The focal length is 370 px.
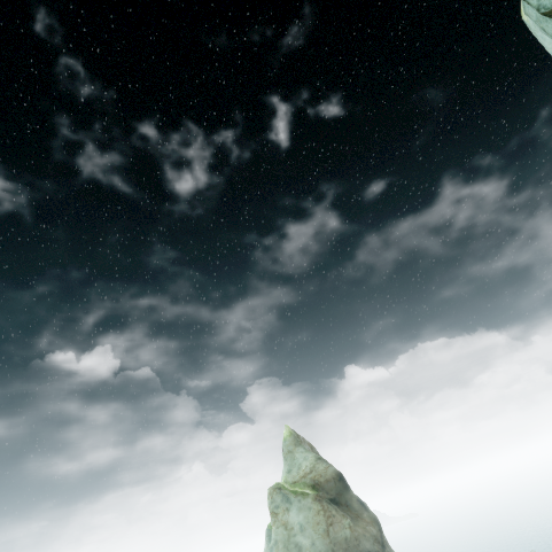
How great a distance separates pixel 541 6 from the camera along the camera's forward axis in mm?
5344

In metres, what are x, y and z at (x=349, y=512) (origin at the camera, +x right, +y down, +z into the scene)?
(8.60, 25.98, 39.74)

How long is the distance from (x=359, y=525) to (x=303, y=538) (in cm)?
608

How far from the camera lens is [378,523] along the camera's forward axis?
1537 inches

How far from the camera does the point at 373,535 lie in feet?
123

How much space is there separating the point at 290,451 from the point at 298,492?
215 inches

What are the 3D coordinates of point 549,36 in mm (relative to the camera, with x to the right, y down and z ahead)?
(5564, -4821, 6784)

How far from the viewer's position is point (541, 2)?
5.32 metres

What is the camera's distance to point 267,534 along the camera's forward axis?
144 ft

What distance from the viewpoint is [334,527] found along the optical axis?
3740cm

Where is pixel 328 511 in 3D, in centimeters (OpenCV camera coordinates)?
(614, 2502, 3870)

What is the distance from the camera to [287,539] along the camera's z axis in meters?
37.6

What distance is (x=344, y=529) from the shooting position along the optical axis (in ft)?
122

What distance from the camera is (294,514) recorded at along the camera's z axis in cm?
3917
